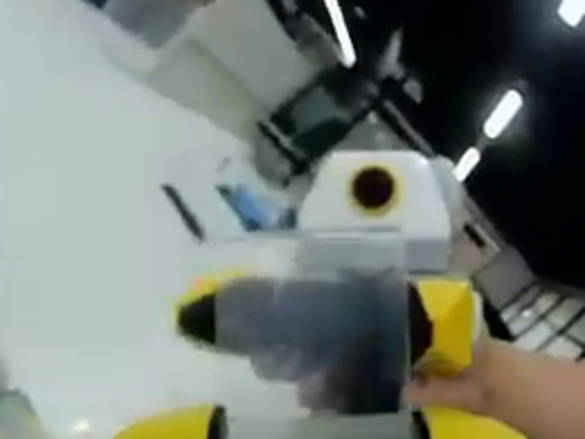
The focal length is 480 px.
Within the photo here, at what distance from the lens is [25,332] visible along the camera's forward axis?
0.317 metres

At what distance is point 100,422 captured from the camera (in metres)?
0.321

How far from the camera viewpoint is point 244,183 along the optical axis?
1343mm

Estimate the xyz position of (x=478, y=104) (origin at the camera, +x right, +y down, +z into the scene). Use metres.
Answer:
(2.019, -1.249, 4.849)

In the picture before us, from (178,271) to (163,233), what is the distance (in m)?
0.072

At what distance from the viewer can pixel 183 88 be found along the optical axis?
1297mm

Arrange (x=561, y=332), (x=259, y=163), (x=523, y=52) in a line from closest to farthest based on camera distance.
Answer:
(x=259, y=163)
(x=523, y=52)
(x=561, y=332)

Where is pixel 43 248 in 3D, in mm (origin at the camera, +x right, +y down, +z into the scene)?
(-232, 28, 403)

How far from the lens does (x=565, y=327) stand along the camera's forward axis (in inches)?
188.57

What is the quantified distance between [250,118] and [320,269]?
173.8cm

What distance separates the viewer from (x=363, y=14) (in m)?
5.260

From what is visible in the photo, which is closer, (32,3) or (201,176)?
(32,3)

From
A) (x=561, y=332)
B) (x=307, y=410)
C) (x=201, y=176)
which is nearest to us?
(x=307, y=410)

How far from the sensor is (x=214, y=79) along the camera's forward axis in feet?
4.513

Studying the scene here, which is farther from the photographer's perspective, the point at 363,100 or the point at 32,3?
the point at 363,100

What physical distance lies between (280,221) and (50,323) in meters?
0.972

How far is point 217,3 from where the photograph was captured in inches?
42.43

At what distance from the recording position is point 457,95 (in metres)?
5.044

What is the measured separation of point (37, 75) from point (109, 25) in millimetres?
738

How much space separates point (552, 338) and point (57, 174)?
559.7 cm

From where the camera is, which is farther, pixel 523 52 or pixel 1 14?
pixel 523 52

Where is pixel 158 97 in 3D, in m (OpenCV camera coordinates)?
(-0.345, -0.309, 1.168)

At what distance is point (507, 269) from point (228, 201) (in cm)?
590.9
